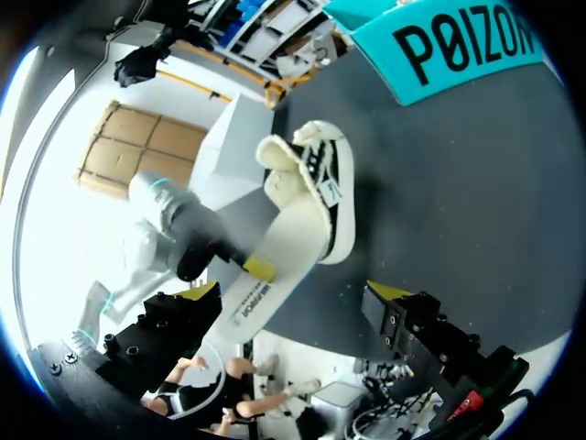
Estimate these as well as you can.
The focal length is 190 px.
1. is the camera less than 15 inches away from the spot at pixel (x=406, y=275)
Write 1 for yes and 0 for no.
1
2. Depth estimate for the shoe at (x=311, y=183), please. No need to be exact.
9 inches
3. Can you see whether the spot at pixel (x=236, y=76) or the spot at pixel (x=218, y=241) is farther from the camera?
the spot at pixel (x=236, y=76)
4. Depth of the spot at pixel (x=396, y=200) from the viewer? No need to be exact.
9 inches
